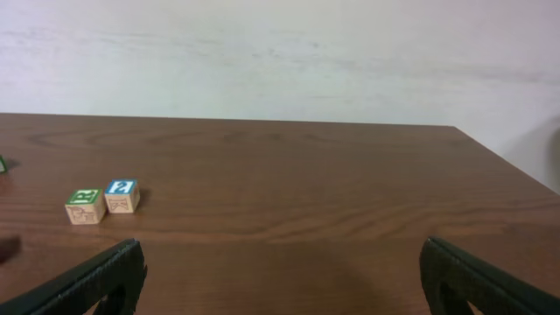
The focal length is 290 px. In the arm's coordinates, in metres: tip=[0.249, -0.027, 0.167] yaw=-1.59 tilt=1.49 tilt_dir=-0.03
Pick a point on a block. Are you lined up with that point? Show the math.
Block: at (123, 191)
Spot straight below the gripper: below the image
Offset right in the image ≈ -0.179 m
Offset up in the image ≈ 0.212 m
Image right, in the arm's axes = (cos(yaw), sin(yaw)) = (cos(-1.59), sin(-1.59)) = (-0.019, -1.000)
Image up, in the arm's axes = (-sin(yaw), cos(yaw)) = (1.000, -0.019)
Move = offset right * image right + offset up * image up = -0.179 * (-0.019, -1.000) + 0.212 * (1.000, -0.019) = (0.215, 0.175) m
Target = tip + move = (0.249, -0.027) + (0.215, 0.175) = (0.464, 0.148) m
Distance to move = sqrt(0.215^2 + 0.175^2) = 0.277 m
Lined up (within 0.02 m)? 0.277 >= 0.02, so no
